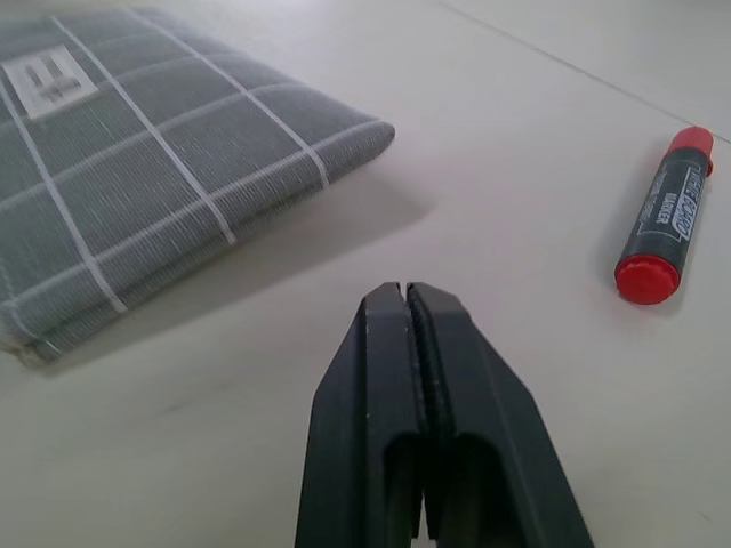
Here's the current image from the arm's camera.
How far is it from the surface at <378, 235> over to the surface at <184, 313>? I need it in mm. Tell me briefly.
Best guess: 70 millimetres.
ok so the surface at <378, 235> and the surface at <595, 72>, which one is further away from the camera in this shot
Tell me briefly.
The surface at <595, 72>.
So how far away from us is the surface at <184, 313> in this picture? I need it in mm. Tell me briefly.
Close to 141 millimetres.
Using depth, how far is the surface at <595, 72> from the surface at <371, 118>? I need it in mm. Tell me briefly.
About 173 millimetres, straight-line.
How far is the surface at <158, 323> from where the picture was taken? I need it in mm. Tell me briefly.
I'd estimate 138 millimetres.
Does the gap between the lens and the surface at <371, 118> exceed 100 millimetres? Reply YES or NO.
YES
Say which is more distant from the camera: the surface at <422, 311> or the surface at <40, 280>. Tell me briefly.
My answer is the surface at <40, 280>.
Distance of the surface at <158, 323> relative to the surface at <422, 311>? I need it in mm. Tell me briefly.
95 millimetres or so.
